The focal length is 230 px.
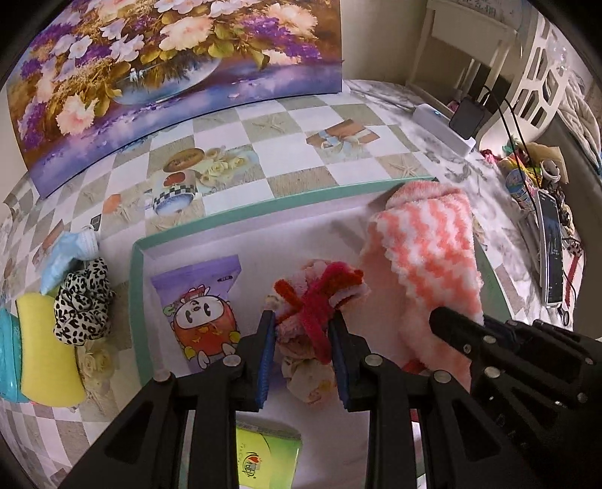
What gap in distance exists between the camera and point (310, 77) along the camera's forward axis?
0.288 m

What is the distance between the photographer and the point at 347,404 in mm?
67

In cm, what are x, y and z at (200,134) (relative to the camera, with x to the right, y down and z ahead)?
(-13.1, -16.4, 25.3)

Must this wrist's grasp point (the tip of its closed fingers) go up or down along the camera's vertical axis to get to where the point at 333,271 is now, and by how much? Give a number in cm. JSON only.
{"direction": "up", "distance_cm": 2.8}

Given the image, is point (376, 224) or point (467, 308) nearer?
point (467, 308)

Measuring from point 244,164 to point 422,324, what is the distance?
0.728ft

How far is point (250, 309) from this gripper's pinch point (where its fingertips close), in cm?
4.8

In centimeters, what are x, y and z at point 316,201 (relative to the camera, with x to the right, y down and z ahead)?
(1.4, -4.7, 18.8)

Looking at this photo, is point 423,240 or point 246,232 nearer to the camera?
point 423,240

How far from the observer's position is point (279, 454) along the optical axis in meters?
0.101

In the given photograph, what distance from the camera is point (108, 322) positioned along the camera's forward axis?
0.454ft

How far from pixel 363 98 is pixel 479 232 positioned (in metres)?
0.283

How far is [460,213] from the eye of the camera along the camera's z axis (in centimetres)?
13.5

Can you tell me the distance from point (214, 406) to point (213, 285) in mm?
83

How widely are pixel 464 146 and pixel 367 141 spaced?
176 millimetres

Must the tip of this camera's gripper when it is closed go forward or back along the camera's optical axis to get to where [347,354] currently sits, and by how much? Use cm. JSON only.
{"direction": "back", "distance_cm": 4.6}

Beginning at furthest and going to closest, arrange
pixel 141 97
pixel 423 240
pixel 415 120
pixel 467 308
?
pixel 415 120, pixel 141 97, pixel 423 240, pixel 467 308

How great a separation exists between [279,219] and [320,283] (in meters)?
0.091

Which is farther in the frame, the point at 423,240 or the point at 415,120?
the point at 415,120

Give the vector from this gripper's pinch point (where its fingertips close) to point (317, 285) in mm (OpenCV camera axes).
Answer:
(9, -21, -15)

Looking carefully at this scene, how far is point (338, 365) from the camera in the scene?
86mm

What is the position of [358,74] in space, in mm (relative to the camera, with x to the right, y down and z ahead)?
(126, -397, 369)

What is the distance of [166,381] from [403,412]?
0.078 meters

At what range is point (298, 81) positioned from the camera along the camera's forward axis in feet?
0.944

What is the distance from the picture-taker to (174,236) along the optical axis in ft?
0.535

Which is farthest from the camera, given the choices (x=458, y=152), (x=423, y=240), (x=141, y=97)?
(x=458, y=152)

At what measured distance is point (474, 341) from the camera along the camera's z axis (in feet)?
0.277
